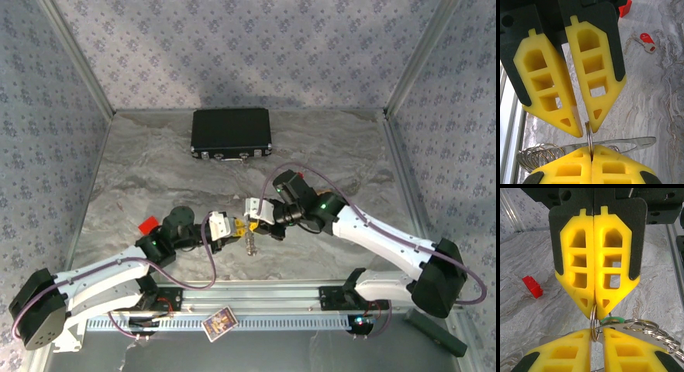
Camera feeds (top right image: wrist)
**Question:** the red-headed key located at (x=645, y=40) relative to the jaws, all three axes please
Report lengths in millimeters. Roughly is fine. Answer in JSON. Count right and down and forward as positive.
**Answer:** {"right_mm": 124, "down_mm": -38, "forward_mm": 292}

**Question:** The flat metal blade located at (x=641, y=141) closer than 80 millimeters to the fingertips? Answer in JSON.
**Answer:** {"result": false}

